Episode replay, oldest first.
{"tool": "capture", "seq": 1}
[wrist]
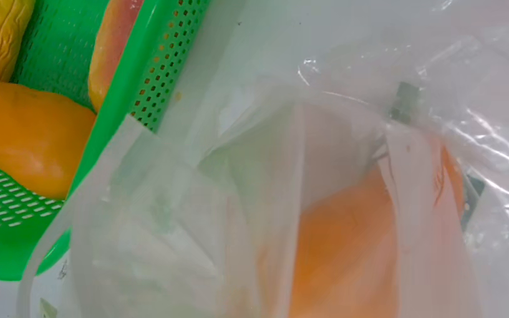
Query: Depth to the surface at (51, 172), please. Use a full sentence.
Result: The range from the camera to the surface at (51, 172) is 0.273 m.
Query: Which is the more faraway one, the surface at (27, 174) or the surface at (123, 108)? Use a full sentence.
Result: When the surface at (27, 174) and the surface at (123, 108) are compared by camera distance, the farther is the surface at (27, 174).
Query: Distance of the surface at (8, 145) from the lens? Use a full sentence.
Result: The range from the camera to the surface at (8, 145) is 0.277 m.
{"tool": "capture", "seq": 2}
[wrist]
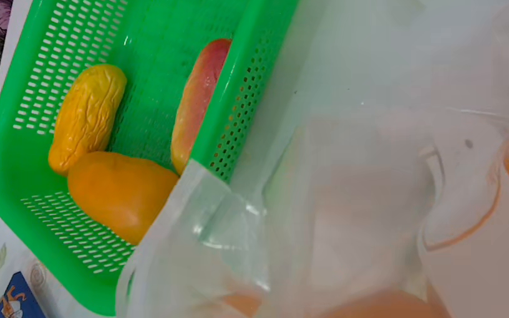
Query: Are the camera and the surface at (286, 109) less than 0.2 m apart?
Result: No.
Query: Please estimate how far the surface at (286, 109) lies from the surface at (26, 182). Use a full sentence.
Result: Measured in 3D, the distance from the surface at (286, 109) to the surface at (26, 182) is 0.265 m.
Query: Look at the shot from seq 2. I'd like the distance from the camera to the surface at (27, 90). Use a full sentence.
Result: The camera's distance to the surface at (27, 90) comes out to 0.407 m.
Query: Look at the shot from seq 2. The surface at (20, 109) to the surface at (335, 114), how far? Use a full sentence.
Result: Measured in 3D, the distance from the surface at (20, 109) to the surface at (335, 114) is 0.309 m.
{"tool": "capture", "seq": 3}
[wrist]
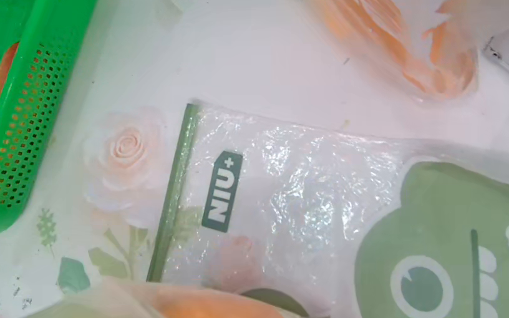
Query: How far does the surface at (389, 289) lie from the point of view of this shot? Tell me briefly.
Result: The surface at (389, 289) sits 0.338 m from the camera.
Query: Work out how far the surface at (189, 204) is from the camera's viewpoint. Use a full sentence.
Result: The camera is separated from the surface at (189, 204) by 0.385 m.
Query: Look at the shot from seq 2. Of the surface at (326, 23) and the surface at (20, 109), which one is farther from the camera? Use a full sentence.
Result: Seen from the camera, of the surface at (20, 109) and the surface at (326, 23) the further one is the surface at (20, 109).
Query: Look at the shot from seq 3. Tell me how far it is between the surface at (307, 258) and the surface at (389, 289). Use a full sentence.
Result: As the crow flies, the surface at (307, 258) to the surface at (389, 289) is 0.066 m.
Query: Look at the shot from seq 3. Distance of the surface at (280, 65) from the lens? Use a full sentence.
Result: As far as I can tell, the surface at (280, 65) is 0.383 m from the camera.
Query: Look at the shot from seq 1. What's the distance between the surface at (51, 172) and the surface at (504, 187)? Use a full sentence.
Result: The distance separating the surface at (51, 172) and the surface at (504, 187) is roughly 0.275 m.
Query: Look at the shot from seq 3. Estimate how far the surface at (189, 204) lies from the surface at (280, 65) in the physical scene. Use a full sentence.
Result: As the crow flies, the surface at (280, 65) to the surface at (189, 204) is 0.146 m.
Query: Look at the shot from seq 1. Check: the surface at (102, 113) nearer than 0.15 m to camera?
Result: No.
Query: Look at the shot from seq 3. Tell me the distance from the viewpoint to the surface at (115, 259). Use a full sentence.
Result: Along the camera's viewing axis, the surface at (115, 259) is 0.394 m out.
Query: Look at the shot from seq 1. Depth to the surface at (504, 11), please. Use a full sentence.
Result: The z-distance from the camera to the surface at (504, 11) is 0.239 m.
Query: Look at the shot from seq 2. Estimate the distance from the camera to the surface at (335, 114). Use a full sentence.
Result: From the lens, the surface at (335, 114) is about 0.329 m away.
